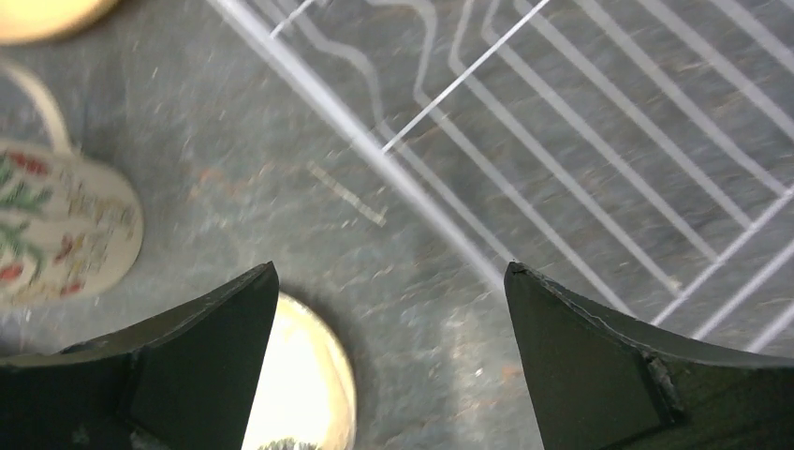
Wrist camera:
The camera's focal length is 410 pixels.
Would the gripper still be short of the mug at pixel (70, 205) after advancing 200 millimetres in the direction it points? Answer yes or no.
no
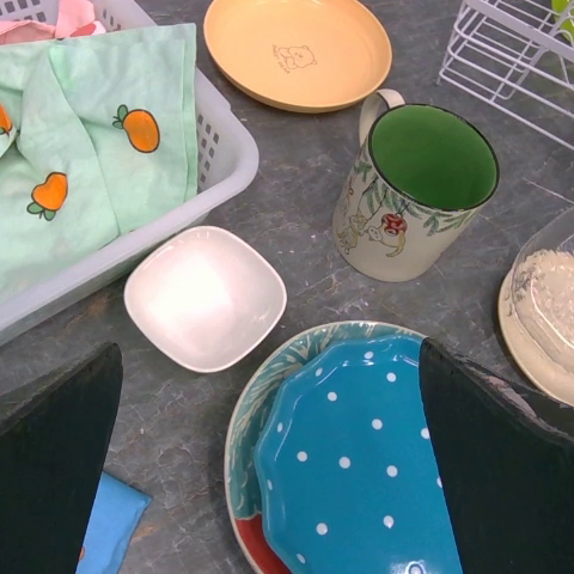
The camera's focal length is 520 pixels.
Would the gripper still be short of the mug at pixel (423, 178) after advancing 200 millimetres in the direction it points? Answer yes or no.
yes
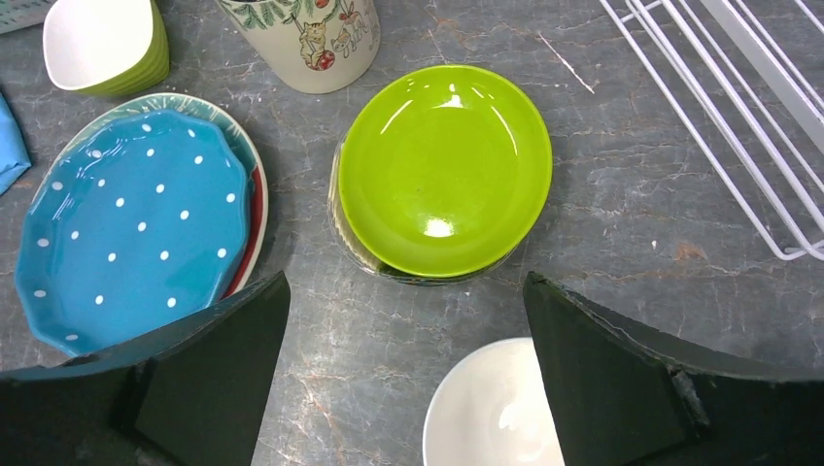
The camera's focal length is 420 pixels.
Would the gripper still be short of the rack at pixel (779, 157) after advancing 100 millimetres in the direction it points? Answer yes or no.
yes
